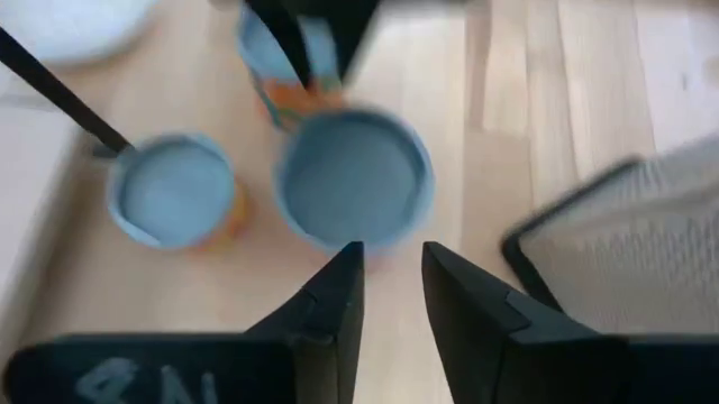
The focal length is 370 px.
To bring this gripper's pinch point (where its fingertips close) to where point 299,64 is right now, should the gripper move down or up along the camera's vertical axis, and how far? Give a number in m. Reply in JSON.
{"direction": "up", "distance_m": 0.081}

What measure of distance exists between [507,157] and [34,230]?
0.883ft

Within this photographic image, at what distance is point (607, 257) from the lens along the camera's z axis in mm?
164

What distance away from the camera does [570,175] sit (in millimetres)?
250

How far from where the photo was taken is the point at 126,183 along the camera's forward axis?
0.639 ft

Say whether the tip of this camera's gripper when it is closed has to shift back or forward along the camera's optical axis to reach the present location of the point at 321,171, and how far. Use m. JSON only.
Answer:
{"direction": "forward", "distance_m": 0.046}

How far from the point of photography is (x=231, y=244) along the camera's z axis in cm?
21.8

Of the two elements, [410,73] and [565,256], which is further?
[410,73]

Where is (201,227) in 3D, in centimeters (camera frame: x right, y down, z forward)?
(-8.3, 1.3, 19.2)

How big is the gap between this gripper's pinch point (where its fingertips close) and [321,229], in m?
0.05

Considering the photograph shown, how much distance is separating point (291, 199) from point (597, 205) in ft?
0.48

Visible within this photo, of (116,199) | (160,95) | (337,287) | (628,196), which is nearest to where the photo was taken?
(337,287)

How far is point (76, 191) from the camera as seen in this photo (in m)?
0.22

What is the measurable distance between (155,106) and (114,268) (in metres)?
0.11

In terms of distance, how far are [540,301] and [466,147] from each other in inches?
4.26

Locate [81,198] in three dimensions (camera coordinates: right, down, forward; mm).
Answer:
(-168, -3, 219)

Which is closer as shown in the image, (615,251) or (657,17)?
(615,251)

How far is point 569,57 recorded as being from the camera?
0.28 meters

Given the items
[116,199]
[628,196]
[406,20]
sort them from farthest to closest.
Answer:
[406,20]
[116,199]
[628,196]

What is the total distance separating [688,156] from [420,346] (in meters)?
0.15

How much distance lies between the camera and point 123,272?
20.8 cm

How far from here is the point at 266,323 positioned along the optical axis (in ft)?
0.20

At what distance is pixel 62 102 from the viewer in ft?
0.57

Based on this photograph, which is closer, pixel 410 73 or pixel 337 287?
pixel 337 287

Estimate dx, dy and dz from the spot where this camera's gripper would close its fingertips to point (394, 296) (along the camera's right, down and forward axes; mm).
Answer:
(11, 37, 107)

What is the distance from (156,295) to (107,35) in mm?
182

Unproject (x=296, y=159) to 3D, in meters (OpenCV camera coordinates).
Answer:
(-0.026, -0.018, 0.153)
